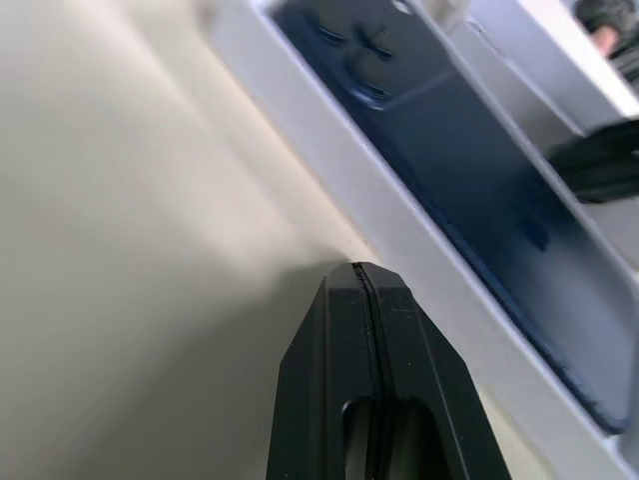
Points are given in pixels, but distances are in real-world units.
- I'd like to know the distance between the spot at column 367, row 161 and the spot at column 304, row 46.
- about 3.3 centimetres
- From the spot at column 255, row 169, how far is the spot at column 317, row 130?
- about 2.0 centimetres
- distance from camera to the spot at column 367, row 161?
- about 9.7 centimetres
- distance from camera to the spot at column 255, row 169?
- about 10.9 centimetres
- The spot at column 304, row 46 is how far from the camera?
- about 9.8 centimetres
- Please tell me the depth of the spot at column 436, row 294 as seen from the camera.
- about 10.2 centimetres
